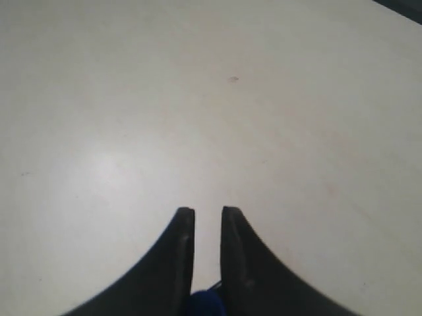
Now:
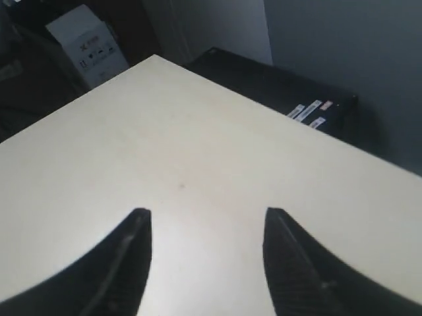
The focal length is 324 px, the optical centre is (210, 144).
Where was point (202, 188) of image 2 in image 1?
[281, 77]
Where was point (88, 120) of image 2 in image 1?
out of view
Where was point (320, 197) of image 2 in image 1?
out of view
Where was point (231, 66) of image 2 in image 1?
out of view
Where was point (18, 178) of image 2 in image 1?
[24, 28]
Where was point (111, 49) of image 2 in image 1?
out of view
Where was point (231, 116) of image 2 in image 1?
out of view
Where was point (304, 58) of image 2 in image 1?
out of view
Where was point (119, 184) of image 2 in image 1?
[159, 55]
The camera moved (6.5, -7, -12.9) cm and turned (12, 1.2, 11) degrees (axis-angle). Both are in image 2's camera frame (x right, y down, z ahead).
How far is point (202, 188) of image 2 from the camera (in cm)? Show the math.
In image 1: (281, 77)
Lens distortion: small
Without the rotation = (281, 77) rotated by (-12, -1.2, -11) degrees = (265, 134)
Parallax in x = 265 - 202 = 63 px
Pixels from centre = 265 - 210 = 55 px
Depth = (focal length × move right - pixels from centre × move ahead) / parallax = (324 × 6.5 - 55 × (-12.9)) / 63 = (2106 - (-709.5)) / 63 = 2815.5 / 63 = 44.7 cm
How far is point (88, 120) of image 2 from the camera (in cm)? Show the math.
In image 1: out of view, so can't triangulate
Depth by eye ≈ 64.7 cm
